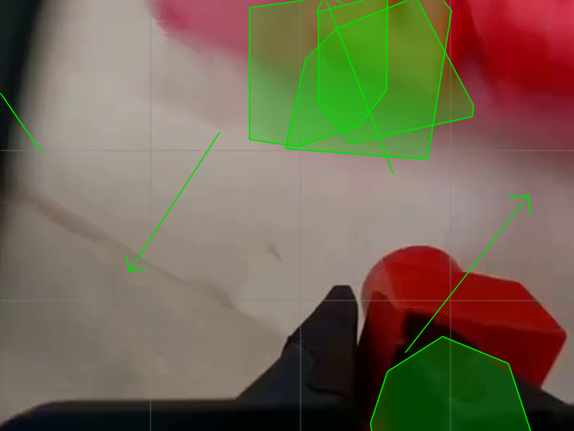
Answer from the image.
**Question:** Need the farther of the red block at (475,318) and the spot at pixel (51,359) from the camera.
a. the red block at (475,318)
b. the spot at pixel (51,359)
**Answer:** b

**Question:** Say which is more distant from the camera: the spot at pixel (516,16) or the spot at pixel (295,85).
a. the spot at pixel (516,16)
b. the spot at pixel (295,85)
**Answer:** b

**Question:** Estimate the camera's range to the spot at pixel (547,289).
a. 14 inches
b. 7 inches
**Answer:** b

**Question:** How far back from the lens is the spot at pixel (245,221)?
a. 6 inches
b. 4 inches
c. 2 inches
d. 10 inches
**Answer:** d

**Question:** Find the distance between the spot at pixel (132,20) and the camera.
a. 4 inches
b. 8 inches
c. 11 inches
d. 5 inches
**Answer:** c

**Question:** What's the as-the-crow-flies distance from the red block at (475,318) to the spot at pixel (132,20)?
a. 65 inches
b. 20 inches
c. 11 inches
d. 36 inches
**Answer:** c

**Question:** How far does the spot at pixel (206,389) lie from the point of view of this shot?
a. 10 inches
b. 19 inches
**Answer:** a

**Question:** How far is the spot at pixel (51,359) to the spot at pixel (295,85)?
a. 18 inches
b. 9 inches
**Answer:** b

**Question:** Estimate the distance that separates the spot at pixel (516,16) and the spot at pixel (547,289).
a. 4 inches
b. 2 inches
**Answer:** a

